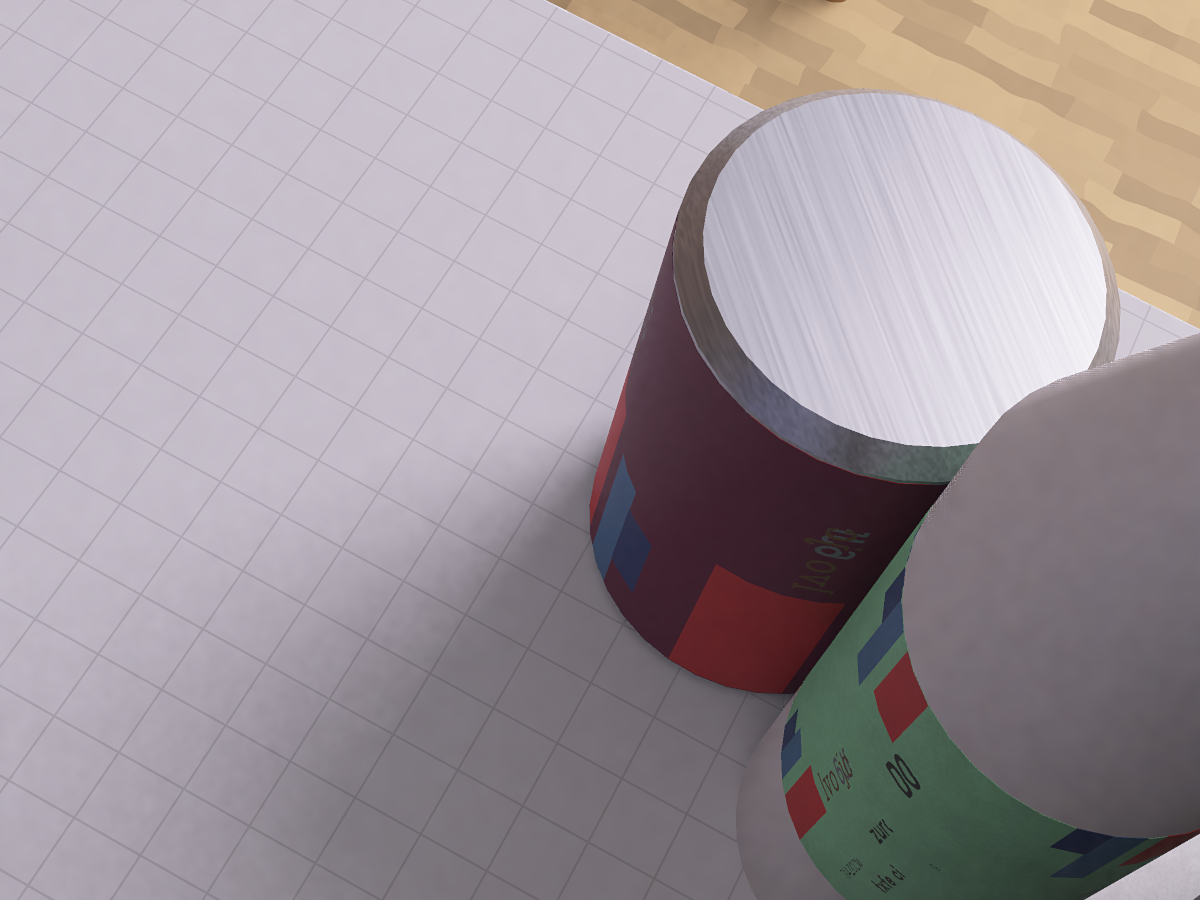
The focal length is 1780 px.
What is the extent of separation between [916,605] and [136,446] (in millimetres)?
190

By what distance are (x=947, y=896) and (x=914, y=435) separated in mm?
74

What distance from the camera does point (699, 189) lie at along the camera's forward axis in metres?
0.287

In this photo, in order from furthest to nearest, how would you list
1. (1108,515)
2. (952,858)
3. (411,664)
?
(411,664) → (952,858) → (1108,515)

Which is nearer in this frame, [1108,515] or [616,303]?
[1108,515]

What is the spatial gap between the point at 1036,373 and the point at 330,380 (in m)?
0.165

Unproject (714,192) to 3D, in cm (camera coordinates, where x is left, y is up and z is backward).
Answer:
(-1.8, 4.1, -28.4)

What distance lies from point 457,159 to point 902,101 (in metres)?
0.143

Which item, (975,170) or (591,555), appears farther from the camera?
(591,555)

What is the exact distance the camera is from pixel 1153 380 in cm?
20.7

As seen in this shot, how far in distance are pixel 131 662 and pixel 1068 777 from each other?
0.195 meters

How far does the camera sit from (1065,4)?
1296mm

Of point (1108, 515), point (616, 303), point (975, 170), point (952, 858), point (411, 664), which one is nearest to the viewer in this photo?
point (1108, 515)

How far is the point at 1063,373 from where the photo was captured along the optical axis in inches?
10.95

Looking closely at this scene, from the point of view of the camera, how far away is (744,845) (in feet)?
1.134

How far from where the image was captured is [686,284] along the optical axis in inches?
10.99

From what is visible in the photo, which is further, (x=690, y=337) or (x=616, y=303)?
(x=616, y=303)

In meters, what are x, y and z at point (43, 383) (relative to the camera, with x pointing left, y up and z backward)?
(0.117, 0.014, -0.374)

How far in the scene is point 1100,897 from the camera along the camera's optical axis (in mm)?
356

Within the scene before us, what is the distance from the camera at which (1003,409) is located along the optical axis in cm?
27.4

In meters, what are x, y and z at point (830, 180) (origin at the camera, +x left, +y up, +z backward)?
(-0.037, 0.044, -0.288)

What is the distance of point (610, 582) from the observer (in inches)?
14.23

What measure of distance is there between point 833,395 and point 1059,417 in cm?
5.4
